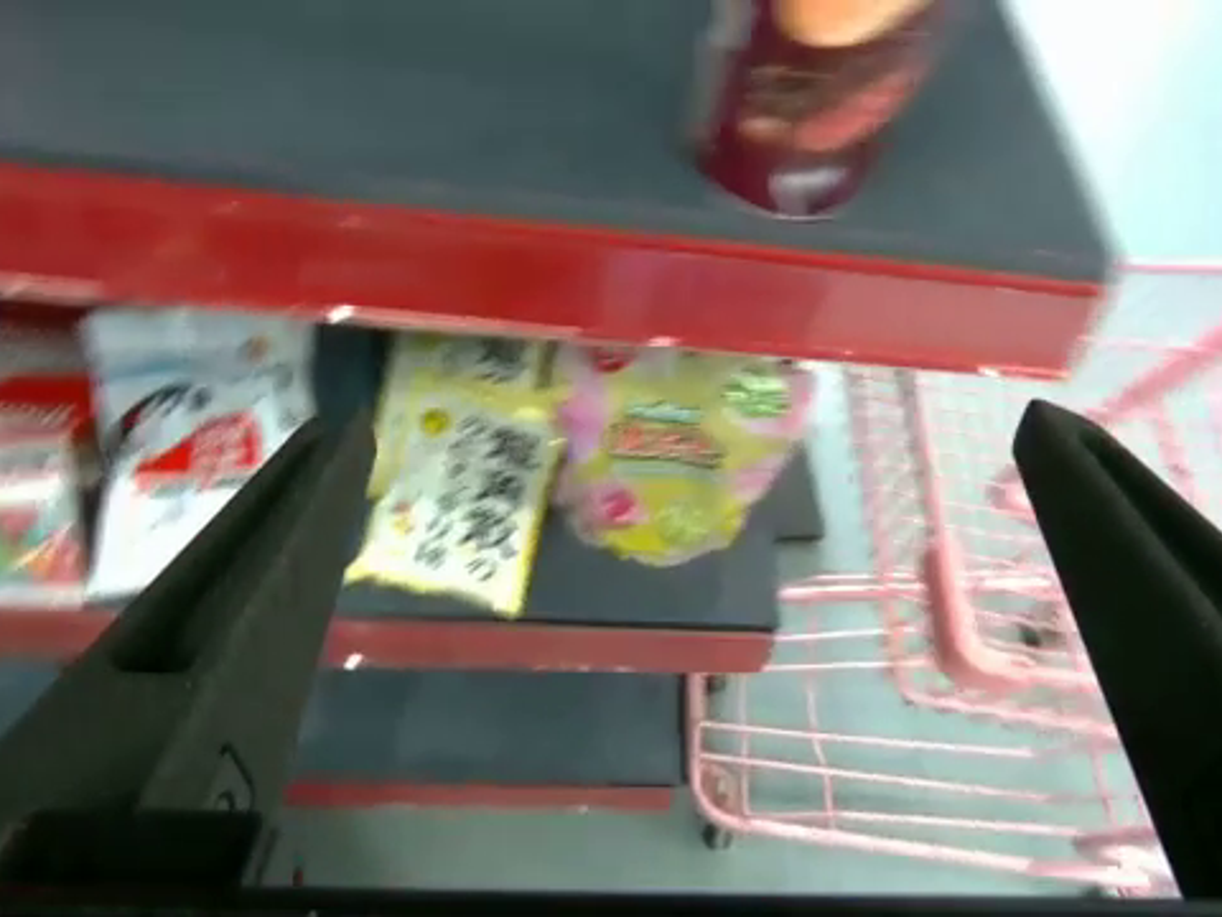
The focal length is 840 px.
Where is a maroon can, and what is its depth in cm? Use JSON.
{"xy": [813, 62], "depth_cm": 23.9}
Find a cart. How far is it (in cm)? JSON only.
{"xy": [915, 742], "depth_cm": 113.3}
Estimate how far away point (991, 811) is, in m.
1.10
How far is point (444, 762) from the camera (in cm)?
95.6
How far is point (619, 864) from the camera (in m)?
1.01
